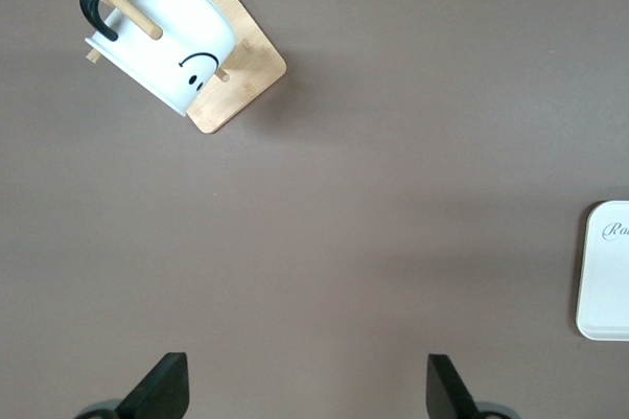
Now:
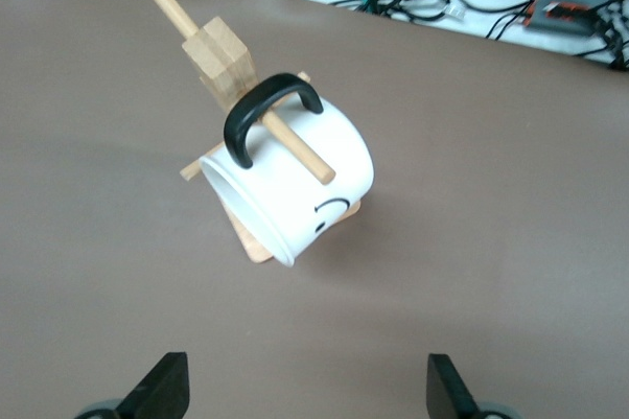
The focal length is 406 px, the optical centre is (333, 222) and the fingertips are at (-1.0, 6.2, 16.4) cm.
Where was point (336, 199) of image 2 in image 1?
[197, 53]
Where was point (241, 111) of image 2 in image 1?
out of view
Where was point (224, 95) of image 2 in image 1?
out of view
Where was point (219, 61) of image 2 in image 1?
out of view
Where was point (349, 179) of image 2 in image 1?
[204, 35]
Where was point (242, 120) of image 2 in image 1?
out of view
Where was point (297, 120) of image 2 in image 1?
out of view
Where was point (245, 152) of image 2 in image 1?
[104, 25]
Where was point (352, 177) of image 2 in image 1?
[207, 33]
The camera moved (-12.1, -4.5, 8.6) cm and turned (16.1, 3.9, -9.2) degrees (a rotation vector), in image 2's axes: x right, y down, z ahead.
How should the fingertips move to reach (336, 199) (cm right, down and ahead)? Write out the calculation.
Match in image 1: (197, 53)
Lens distortion: small
With the camera's turn undone = (197, 53) rotated by (-16.1, -3.9, 9.2) degrees = (196, 153)
Parallax in x = 196 - 336 = -140 px
Pixels from centre = 196 - 333 = -137 px
Depth = (focal length · move right - pixels from centre · move ahead) / parallax = (406 · (-12.1) - (-137) · 8.6) / (-140) = (-4912.6 - (-1178.2)) / (-140) = -3734.4 / (-140) = 26.7 cm
Right of the camera = (x - centre x) · depth / focal length = (336 - 333) · 26.7 / 406 = 0.2 cm
Down from the camera = (y - centre y) · depth / focal length = (199 - 222) · 26.7 / 406 = -1.5 cm
Offset = (right, down, depth) - fingertips = (0.2, -1.5, 26.7) - (-1.0, 6.2, 16.4) = (1.2, -7.7, 10.3) cm
Between the fingers? no
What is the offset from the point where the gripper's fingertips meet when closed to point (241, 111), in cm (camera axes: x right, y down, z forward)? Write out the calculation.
Match in image 1: out of view, so can't triangulate
Estimated depth ≈ 21.7 cm
Right of the camera = (x - centre x) · depth / focal length = (241 - 333) · 21.7 / 406 = -4.9 cm
Down from the camera = (y - centre y) · depth / focal length = (111 - 222) · 21.7 / 406 = -5.9 cm
Offset = (right, down, depth) - fingertips = (-4.9, -5.9, 21.7) - (-1.0, 6.2, 16.4) = (-3.9, -12.1, 5.3) cm
Between the fingers? no
